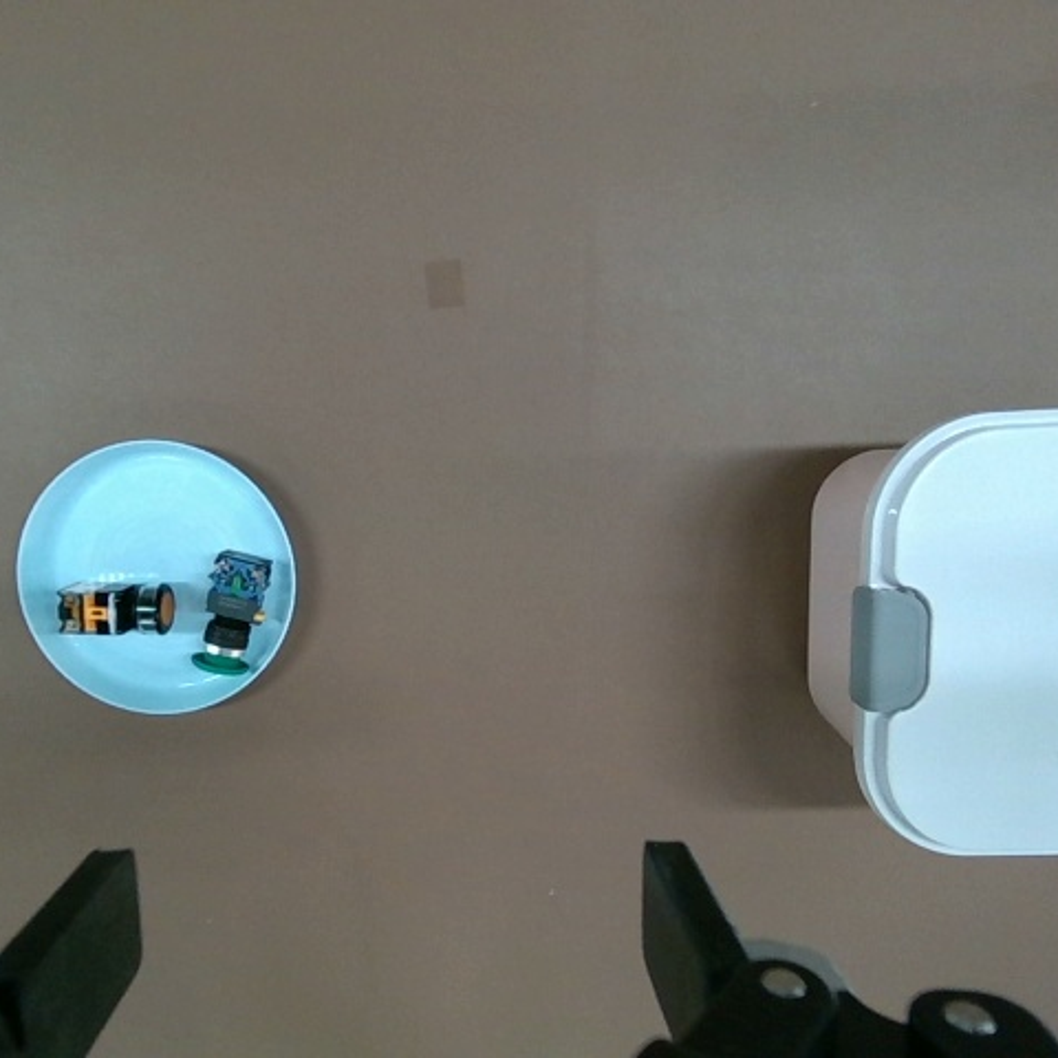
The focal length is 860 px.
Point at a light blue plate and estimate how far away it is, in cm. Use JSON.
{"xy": [155, 499], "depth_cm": 57.0}
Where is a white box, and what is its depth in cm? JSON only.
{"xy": [1017, 640], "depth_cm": 43.1}
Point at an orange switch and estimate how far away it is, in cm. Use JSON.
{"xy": [109, 611], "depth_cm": 54.4}
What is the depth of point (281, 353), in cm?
56.1
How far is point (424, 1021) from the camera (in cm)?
62.2
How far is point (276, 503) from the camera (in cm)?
57.4
